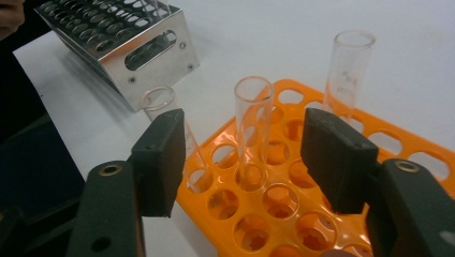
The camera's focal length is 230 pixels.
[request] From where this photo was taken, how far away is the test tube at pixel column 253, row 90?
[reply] 3.6 inches.
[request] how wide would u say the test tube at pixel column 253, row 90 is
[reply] 0.5 inches.
